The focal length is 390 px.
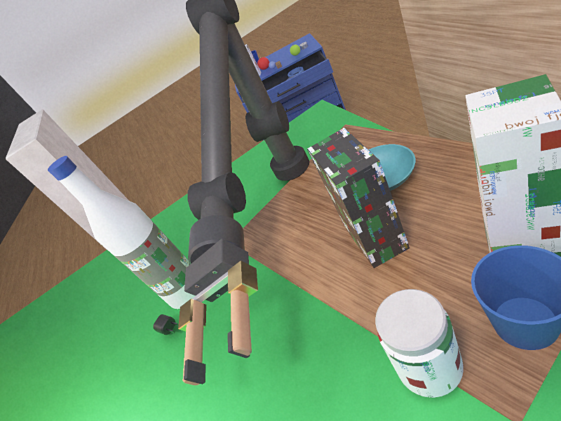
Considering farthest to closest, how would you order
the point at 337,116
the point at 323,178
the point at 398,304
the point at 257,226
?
1. the point at 337,116
2. the point at 257,226
3. the point at 323,178
4. the point at 398,304

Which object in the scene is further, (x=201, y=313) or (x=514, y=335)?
(x=201, y=313)

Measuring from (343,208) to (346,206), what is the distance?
2.2 cm

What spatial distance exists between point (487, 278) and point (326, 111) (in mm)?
606

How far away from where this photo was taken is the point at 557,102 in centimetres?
32.5

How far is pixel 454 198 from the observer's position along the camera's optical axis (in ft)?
1.895

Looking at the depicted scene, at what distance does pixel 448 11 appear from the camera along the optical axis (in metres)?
0.843

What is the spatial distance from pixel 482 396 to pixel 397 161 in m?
0.396

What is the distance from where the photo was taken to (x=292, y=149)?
0.767 metres

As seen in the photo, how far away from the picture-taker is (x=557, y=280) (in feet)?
1.266

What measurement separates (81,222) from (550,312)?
153.5cm

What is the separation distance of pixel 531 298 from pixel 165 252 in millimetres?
492

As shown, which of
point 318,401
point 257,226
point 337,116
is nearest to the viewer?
point 318,401

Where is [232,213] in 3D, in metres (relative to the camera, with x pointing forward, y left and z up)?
(0.540, 0.067, -0.004)

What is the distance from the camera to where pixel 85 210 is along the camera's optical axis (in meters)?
0.544

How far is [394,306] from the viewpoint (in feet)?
1.239

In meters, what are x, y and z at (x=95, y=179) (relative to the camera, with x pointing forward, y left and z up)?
(1.669, 0.798, 0.134)

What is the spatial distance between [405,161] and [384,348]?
14.81 inches

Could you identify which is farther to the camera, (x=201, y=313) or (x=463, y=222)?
(x=463, y=222)

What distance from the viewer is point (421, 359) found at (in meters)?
0.350

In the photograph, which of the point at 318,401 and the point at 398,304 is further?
the point at 318,401

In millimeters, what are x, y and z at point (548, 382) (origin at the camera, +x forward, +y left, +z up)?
(375, -259, -166)

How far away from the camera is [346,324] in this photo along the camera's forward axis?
510mm
